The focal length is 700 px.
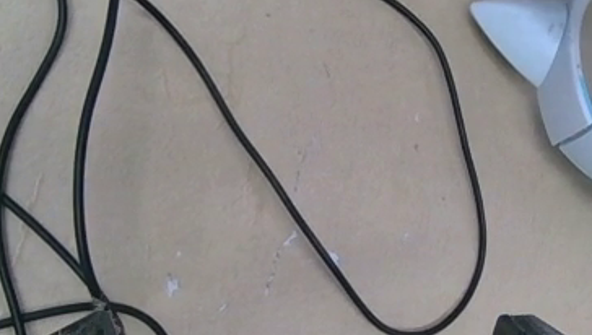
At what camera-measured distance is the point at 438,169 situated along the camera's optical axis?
0.334m

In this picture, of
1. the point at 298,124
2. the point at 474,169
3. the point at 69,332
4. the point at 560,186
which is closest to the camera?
the point at 69,332

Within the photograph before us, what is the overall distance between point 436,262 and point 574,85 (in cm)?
11.0

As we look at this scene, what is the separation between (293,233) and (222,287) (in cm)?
3.9

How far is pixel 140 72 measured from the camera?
293 mm

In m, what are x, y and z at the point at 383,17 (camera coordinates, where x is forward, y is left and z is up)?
(0.337, -0.042, 0.071)

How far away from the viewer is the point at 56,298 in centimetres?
26.8

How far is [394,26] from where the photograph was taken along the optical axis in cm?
33.8

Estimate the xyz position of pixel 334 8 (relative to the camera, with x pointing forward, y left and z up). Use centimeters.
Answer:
(32.8, -1.9, 7.3)

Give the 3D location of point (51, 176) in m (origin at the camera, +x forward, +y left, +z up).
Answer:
(0.275, 0.092, -0.004)

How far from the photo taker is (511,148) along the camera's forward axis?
351 mm

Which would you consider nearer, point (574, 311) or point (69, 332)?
point (69, 332)

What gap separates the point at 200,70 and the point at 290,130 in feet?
0.150

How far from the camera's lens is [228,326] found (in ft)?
0.945

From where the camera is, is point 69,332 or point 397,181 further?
point 397,181

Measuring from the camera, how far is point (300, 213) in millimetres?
307

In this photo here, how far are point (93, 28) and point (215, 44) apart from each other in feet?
0.161

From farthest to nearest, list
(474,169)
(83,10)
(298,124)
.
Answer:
(474,169) > (298,124) > (83,10)

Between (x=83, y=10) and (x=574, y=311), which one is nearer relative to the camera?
(x=83, y=10)

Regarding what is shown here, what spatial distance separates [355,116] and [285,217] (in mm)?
58

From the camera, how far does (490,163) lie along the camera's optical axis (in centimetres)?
34.6

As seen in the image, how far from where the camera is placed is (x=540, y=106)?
0.351 meters

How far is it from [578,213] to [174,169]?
21.2cm
